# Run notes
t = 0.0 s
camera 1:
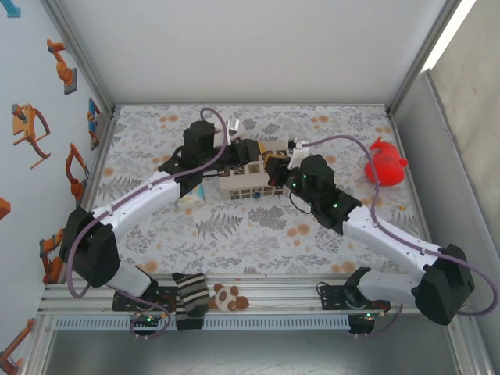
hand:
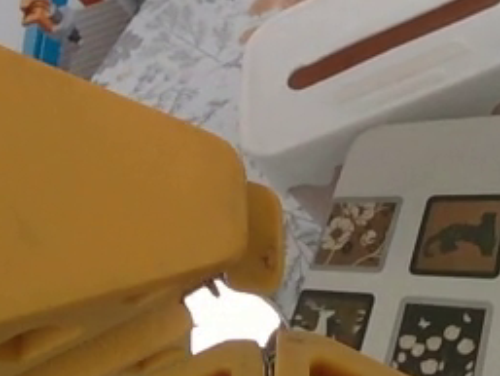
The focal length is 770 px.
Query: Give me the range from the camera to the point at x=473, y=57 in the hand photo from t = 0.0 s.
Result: 36.8 cm.
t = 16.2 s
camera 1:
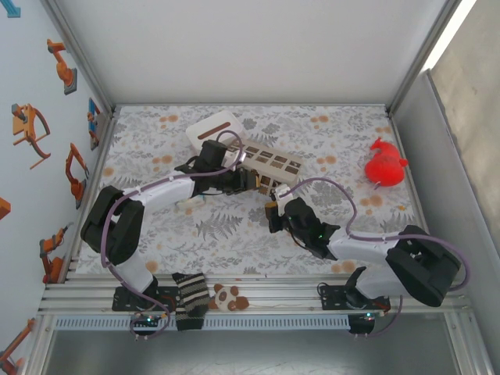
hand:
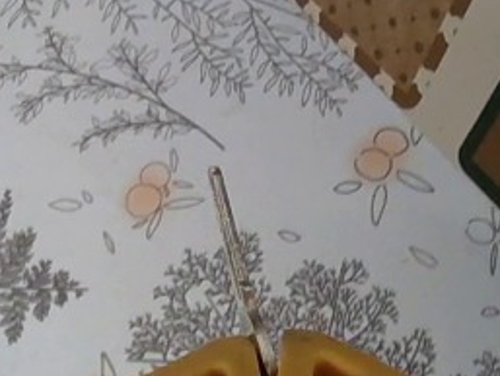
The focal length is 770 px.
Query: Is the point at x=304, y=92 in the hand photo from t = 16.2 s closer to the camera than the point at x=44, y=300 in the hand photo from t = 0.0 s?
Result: Nope.
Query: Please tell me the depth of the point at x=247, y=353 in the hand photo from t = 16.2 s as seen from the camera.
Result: 8.9 cm.
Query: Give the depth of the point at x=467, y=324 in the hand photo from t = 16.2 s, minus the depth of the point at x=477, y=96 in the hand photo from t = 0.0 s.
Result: -19.1 cm.
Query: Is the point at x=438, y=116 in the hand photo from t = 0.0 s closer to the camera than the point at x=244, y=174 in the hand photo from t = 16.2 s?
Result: Nope.
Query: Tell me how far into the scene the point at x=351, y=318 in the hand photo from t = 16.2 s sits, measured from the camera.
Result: 18.3 cm.
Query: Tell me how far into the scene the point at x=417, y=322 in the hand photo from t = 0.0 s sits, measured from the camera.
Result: 30.7 cm.
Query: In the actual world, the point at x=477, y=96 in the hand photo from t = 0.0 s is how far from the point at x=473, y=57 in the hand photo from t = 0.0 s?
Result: 1.9 cm.
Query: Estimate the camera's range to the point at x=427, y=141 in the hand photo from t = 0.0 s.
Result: 35.7 cm.
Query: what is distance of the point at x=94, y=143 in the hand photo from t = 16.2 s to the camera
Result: 21.9 cm.
